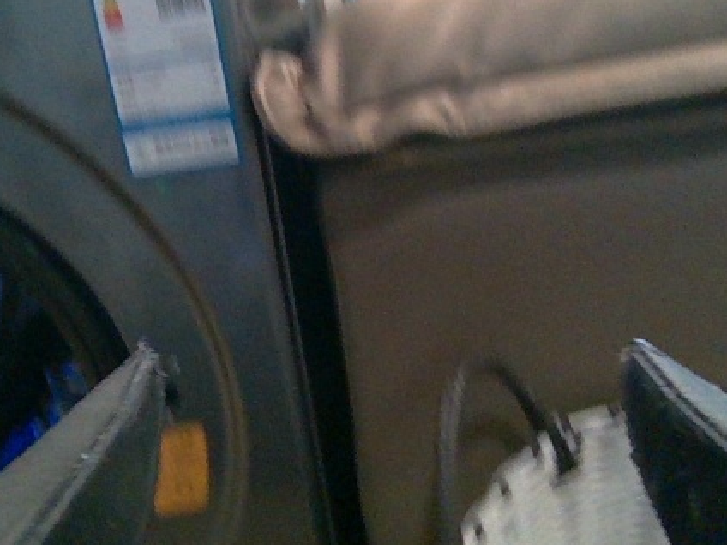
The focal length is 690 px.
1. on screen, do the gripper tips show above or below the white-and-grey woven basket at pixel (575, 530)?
Above.
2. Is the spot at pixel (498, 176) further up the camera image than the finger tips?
Yes.
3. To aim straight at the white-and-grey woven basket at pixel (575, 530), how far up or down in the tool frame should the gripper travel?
Down by 31.3 centimeters.
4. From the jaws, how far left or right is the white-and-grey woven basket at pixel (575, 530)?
Right by 15.1 centimeters.
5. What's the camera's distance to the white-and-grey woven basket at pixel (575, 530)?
42.0 centimeters.
